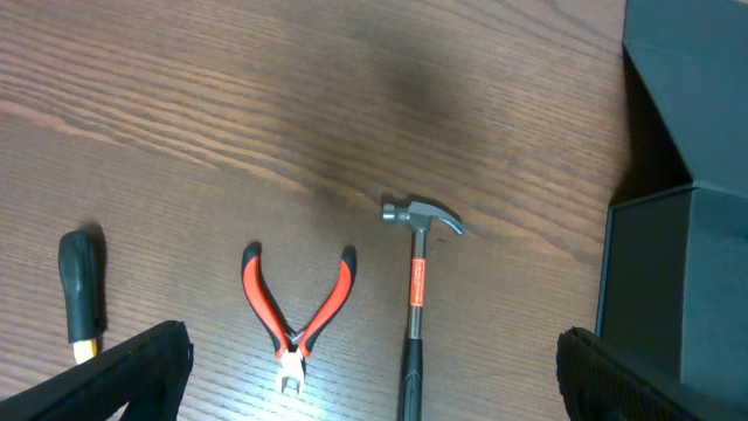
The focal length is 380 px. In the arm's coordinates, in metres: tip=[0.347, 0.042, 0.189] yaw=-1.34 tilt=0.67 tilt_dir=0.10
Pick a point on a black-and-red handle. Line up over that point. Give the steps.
Black-and-red handle: at (333, 304)
Spot straight below the gripper: (348, 309)
Error right in the image ≈ -0.011 m
Error up in the image ≈ 0.004 m
Image right, in the arm's axes = (cos(yaw), sin(yaw)) = (cos(-1.34), sin(-1.34)) = (0.229, -0.973)
Image up, in the arm's axes = (-sin(yaw), cos(yaw)) = (0.973, 0.229)
Move = error right × image right + error up × image up = -0.011 × (0.229, -0.973) + 0.004 × (0.973, 0.229) = (0.001, 0.012) m
Goal = tip + move = (0.347, 0.042) + (0.001, 0.012) = (0.348, 0.054) m
Length of the move = √(0.001² + 0.012²) = 0.012 m
Already lined up (within 0.02 m)? 0.012 < 0.02, so yes
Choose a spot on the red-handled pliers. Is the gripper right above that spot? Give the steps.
Red-handled pliers: at (292, 343)
Spot straight below the gripper: (348, 309)
Error right in the image ≈ -0.041 m
Error up in the image ≈ -0.024 m
Image right, in the arm's axes = (cos(yaw), sin(yaw)) = (cos(-1.34), sin(-1.34)) = (0.229, -0.973)
Image up, in the arm's axes = (-sin(yaw), cos(yaw)) = (0.973, 0.229)
Move = error right × image right + error up × image up = -0.041 × (0.229, -0.973) + (-0.024) × (0.973, 0.229) = (-0.033, 0.034) m
Goal = tip + move = (0.347, 0.042) + (-0.033, 0.034) = (0.314, 0.076) m
Length of the move = √((-0.033)² + 0.034²) = 0.047 m
Lined up (within 0.02 m)? 0.047 ≥ 0.02, so no
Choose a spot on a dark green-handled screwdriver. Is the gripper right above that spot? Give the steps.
Dark green-handled screwdriver: at (82, 264)
Spot straight below the gripper: (348, 309)
Error right in the image ≈ -0.186 m
Error up in the image ≈ 0.029 m
Image right, in the arm's axes = (cos(yaw), sin(yaw)) = (cos(-1.34), sin(-1.34)) = (0.229, -0.973)
Image up, in the arm's axes = (-sin(yaw), cos(yaw)) = (0.973, 0.229)
Move = error right × image right + error up × image up = -0.186 × (0.229, -0.973) + 0.029 × (0.973, 0.229) = (-0.014, 0.188) m
Goal = tip + move = (0.347, 0.042) + (-0.014, 0.188) = (0.333, 0.230) m
Length of the move = √((-0.014)² + 0.188²) = 0.189 m
Lined up (within 0.02 m)? 0.189 ≥ 0.02, so no
